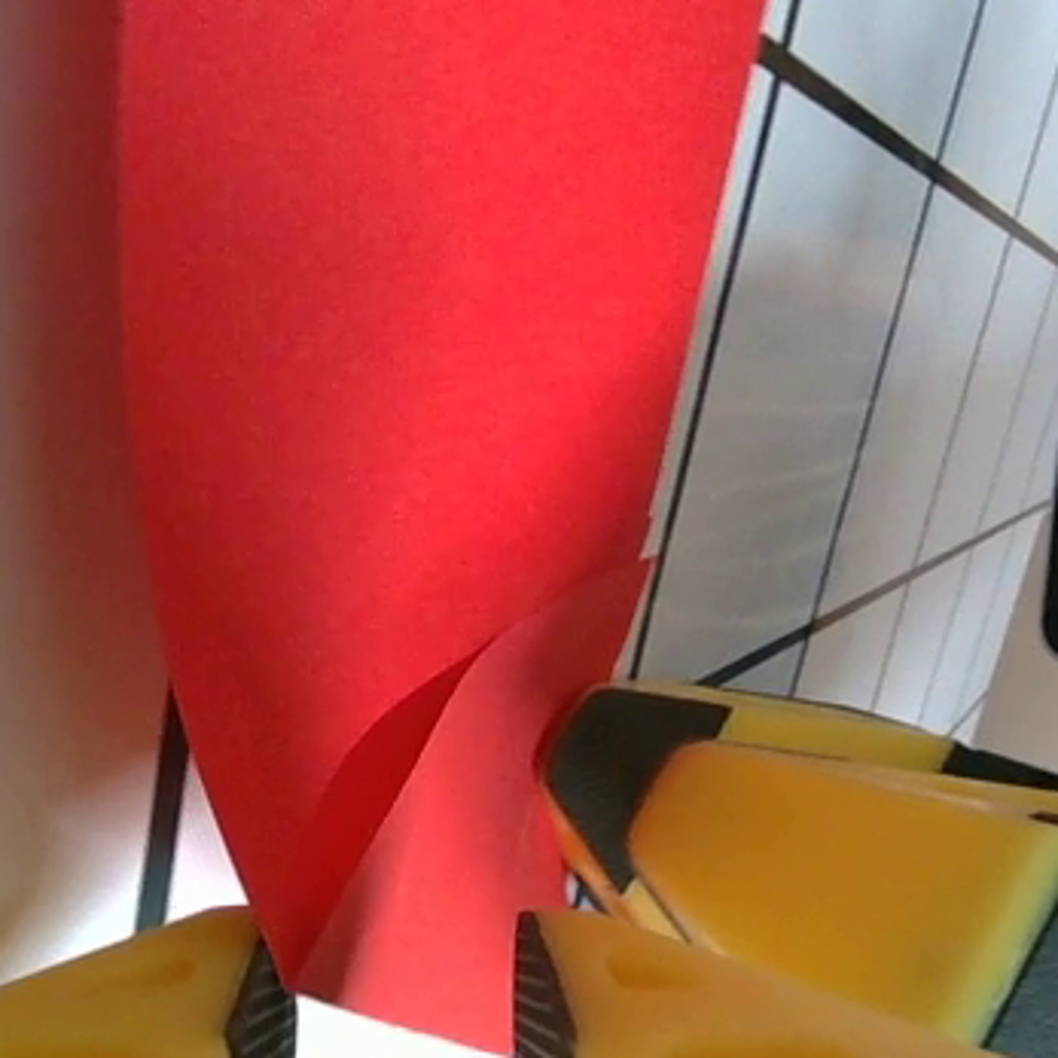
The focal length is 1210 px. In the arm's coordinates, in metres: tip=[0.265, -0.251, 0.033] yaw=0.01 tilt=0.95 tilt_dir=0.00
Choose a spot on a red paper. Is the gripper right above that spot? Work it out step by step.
Red paper: pixel (443, 25)
Spot straight below the gripper: (301, 904)
Gap right in the picture ~ 0.026 m
Gap up in the picture ~ 0.066 m
Picture right, in the arm's axes = (cos(yaw), sin(yaw)) = (cos(0.01), sin(0.01)) = (1.000, 0.010)
Picture up, in the arm's axes = (-sin(yaw), cos(yaw)) = (-0.010, 1.000)
Move = gap right * picture right + gap up * picture up = 0.026 * (1.000, 0.010) + 0.066 * (-0.010, 1.000) = (0.025, 0.066) m
New position = tip + move = (0.265, -0.251) + (0.025, 0.066) = (0.290, -0.185) m
Distance to move = sqrt(0.025**2 + 0.066**2) = 0.071 m
Lined up (within 0.02 m)? 0.071 >= 0.02, so no
